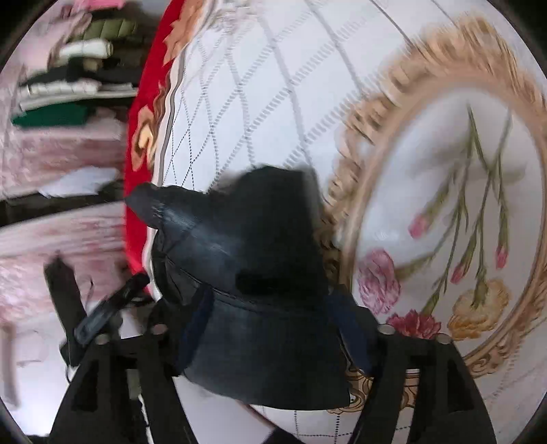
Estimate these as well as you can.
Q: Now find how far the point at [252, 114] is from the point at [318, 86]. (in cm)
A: ~8.3 cm
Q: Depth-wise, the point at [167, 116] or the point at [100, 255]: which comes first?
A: The point at [167, 116]
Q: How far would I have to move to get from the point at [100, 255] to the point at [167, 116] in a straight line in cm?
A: ~164.1 cm
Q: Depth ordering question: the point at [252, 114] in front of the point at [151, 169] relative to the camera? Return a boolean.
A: True
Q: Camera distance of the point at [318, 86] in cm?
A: ~15.2 cm
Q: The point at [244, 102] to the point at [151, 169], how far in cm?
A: ~31.7 cm
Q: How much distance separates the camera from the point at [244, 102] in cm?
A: ~21.0 cm
